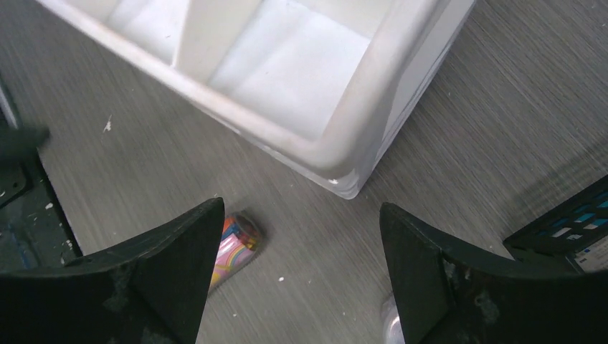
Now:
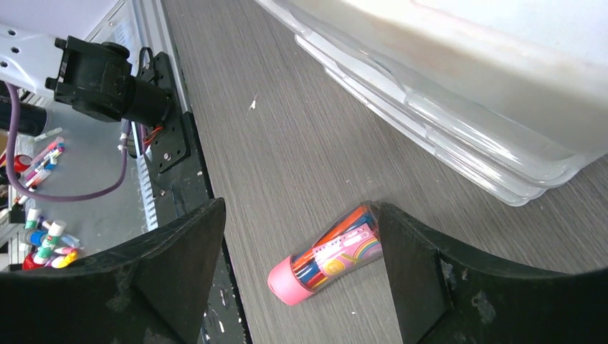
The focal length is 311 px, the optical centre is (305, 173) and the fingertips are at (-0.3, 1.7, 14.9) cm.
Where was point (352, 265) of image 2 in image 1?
[226, 273]
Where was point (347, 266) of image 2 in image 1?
[222, 275]
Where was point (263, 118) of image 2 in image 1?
[121, 140]
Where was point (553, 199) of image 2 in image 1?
[371, 187]
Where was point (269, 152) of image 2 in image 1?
[133, 175]
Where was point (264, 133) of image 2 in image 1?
[125, 156]
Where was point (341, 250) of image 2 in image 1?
[217, 260]
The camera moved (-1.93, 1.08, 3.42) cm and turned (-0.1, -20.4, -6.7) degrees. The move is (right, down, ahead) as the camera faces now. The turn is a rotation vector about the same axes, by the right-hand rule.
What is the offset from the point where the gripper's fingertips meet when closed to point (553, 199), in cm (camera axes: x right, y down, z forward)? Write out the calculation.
Same point in image 1: (371, 187)
Lens distortion: small
Without the rotation = (371, 187) rotated by (0.1, 20.4, 6.7) degrees = (499, 205)
Disparity in x = 499 - 553 = -54 px
Pixels from centre = 499 - 305 = 194 px
Depth = (focal length · move right - pixels from centre · move ahead) / disparity = (311 · (-1.93) - 194 · 3.42) / (-54) = (-600.23 - 663.48) / (-54) = -1263.71 / (-54) = 23.4 cm
Right of the camera ≈ 18.9 cm
Down from the camera ≈ 2.0 cm
From the fingertips = (right, down, depth) - fingertips = (18.9, 2.0, 23.4) - (-0.3, 1.7, 14.9) = (19.2, 0.3, 8.5) cm
Between the fingers? no
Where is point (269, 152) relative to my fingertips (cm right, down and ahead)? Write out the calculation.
Same point in image 1: (133, 175)
Lens distortion: small, but there's too little parallax to triangulate reliably
Depth ≈ 37.4 cm
Right of the camera = (x - centre x) · depth / focal length = (269 - 305) · 37.4 / 311 = -4.3 cm
Down from the camera = (y - centre y) · depth / focal length = (152 - 173) · 37.4 / 311 = -2.5 cm
From the fingertips = (right, down, depth) - fingertips = (-4.3, -2.5, 37.4) - (-0.3, 1.7, 14.9) = (-4.0, -4.2, 22.5) cm
Between the fingers? no
